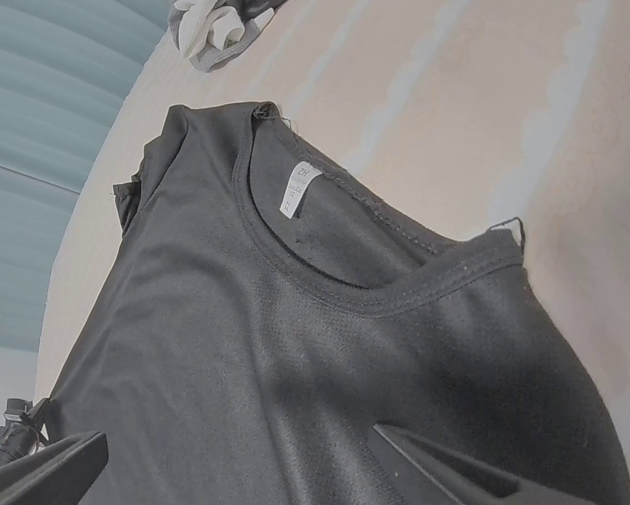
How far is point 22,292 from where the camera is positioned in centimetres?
131.9

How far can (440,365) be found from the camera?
9.5 cm

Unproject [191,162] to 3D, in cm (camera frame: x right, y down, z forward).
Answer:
(-11.3, -8.9, 25.5)

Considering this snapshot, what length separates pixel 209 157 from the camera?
0.756 feet

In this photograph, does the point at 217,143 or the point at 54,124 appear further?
the point at 54,124

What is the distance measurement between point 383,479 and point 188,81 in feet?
1.611

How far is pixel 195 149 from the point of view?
0.848 feet

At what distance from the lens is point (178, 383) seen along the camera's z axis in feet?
0.563

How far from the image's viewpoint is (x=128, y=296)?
0.255 metres

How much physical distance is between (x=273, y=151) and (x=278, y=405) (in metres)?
0.153

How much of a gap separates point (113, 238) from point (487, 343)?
472 mm

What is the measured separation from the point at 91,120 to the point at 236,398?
5.285 feet

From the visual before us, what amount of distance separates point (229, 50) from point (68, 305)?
25.68 inches

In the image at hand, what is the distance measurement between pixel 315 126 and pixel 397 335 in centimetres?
13.1

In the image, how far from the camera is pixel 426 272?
107mm

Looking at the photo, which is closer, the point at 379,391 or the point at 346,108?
the point at 379,391

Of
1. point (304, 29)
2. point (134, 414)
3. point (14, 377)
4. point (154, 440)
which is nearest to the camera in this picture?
point (154, 440)

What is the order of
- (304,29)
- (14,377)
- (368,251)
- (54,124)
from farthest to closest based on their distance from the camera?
1. (14,377)
2. (54,124)
3. (304,29)
4. (368,251)

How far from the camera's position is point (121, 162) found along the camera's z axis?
513 millimetres

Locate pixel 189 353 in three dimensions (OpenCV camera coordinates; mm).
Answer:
(-84, 69, 176)

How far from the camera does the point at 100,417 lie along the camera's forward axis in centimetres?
22.8

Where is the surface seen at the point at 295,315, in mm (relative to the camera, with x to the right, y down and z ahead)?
(-9, 30, 136)
